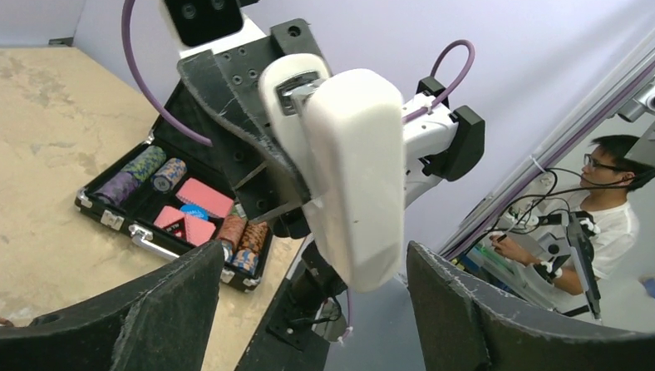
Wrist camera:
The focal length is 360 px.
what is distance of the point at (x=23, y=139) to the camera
56.9 cm

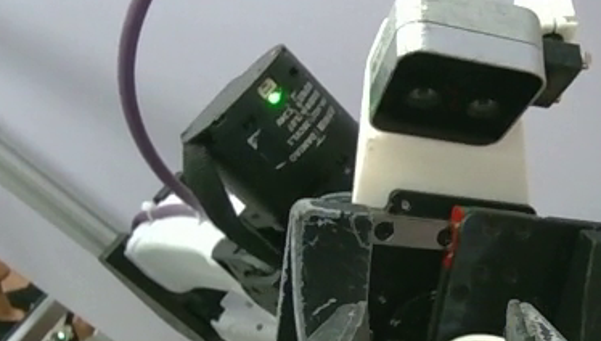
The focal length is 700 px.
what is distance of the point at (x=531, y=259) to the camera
20.7 cm

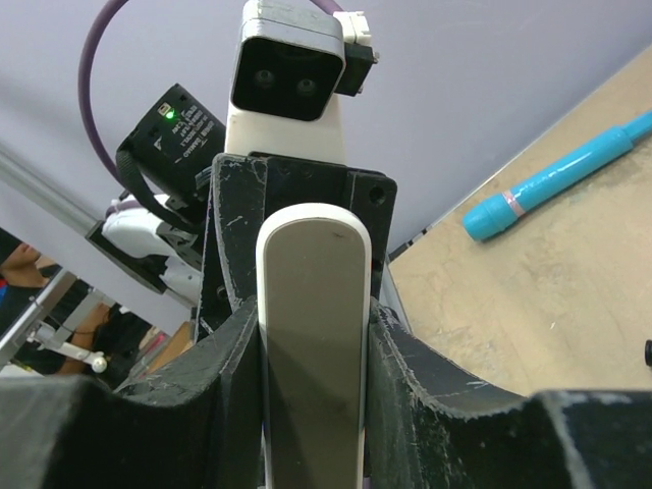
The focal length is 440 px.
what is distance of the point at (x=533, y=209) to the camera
55.4 cm

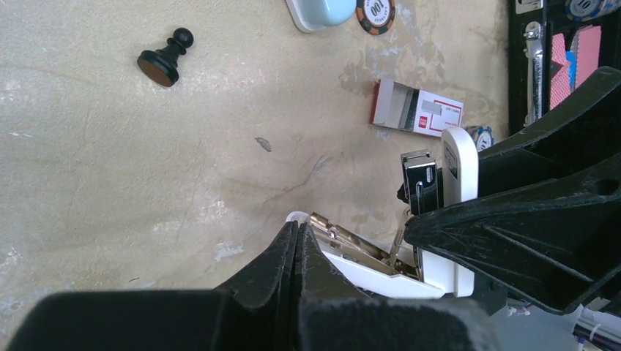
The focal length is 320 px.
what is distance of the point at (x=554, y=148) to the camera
16.1 cm

